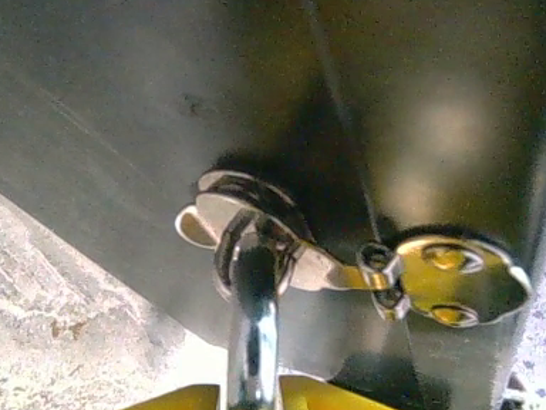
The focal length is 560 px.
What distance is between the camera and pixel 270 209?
7.4 centimetres

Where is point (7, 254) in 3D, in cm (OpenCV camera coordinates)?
(-5.8, 1.1, 11.8)

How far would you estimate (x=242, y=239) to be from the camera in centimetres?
7.7

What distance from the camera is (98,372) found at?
159 millimetres

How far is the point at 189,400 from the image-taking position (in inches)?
3.14

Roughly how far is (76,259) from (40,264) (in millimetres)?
13

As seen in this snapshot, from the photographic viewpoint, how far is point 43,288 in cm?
13.1

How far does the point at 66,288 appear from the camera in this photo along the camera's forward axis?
5.45 inches

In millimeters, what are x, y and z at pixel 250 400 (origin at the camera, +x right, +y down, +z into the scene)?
(-3, 22, 62)

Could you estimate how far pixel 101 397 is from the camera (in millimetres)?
164

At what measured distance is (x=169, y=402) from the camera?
0.08 meters

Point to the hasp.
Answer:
[262, 212]

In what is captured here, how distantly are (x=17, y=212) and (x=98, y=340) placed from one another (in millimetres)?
54
